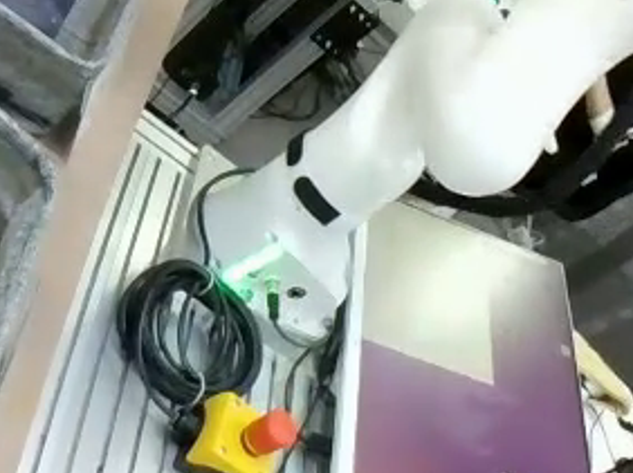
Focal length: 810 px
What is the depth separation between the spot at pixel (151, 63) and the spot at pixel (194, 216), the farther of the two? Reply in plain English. About 0.145 metres.
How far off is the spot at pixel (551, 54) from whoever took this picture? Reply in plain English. It's roughly 0.679 metres from the lens.
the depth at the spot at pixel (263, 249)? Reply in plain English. It's about 0.864 metres away.
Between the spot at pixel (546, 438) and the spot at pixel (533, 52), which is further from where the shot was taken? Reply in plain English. The spot at pixel (546, 438) is the farther one.
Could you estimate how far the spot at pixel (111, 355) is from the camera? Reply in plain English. It's roughly 0.748 metres from the lens.
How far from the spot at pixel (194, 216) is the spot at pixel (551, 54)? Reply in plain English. 0.444 metres
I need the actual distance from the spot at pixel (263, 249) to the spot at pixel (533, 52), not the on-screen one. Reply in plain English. It comes to 0.351 metres.
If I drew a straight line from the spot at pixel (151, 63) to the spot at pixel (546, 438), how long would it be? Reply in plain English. It's about 0.658 metres.
